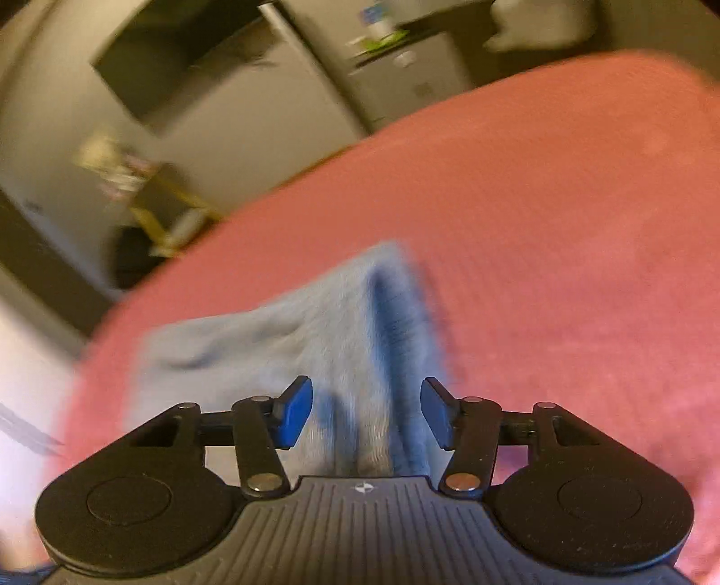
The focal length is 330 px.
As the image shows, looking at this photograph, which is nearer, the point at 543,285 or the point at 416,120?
the point at 543,285

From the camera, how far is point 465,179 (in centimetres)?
34.3

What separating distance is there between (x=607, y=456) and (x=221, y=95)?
2004 mm

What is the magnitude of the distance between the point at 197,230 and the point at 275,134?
717 mm

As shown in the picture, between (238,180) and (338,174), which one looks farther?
(238,180)

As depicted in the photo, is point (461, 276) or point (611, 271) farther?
point (461, 276)

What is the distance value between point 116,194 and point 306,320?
1.80 meters

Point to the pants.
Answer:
[314, 333]

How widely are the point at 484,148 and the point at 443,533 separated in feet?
1.37

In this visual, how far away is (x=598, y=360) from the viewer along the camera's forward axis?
0.569ft

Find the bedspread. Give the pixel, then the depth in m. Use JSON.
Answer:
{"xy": [563, 225], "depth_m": 0.244}

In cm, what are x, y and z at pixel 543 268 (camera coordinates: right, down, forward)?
(13.7, -3.2, 23.1)

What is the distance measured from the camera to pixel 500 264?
0.25m

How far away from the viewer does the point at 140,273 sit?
1641 millimetres

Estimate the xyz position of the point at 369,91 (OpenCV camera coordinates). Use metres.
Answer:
(0.013, -0.887, 1.154)

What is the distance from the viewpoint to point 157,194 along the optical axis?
170.2 cm

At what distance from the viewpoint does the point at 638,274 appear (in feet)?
0.61

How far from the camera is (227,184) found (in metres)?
1.80

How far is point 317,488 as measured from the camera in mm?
57
